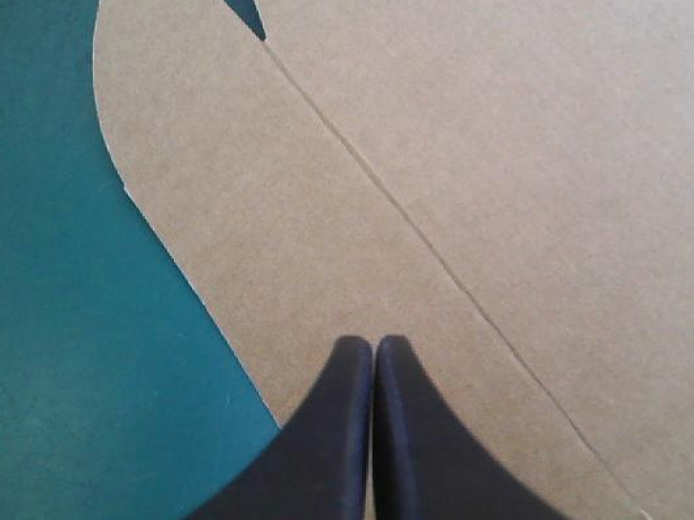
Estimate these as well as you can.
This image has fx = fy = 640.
(1) Q: distance between pixel x=541, y=508 and pixel x=490, y=490 (inches)? Tell me briefly.
Solution: It comes to 0.2 inches.
(2) Q: distance between pixel x=397, y=429 and pixel x=324, y=405 (inches)? Tell me briefly.
Solution: It comes to 0.4 inches.
(3) Q: distance between pixel x=268, y=514 and pixel x=339, y=446 (inches)? Tell me briefly.
Solution: It comes to 0.7 inches.
(4) Distance of pixel x=324, y=405 from the lens (inches)? Tell me briefly.
Solution: It's roughly 3.7 inches from the lens.
(5) How far back from the lens is pixel x=490, y=490 (inches)? Tell me briefly.
Solution: Roughly 2.9 inches from the viewpoint.
(6) What depth would a depth sensor at the camera report for pixel x=468, y=451 (inches)? Tell me briefly.
Solution: It's about 3.3 inches away.
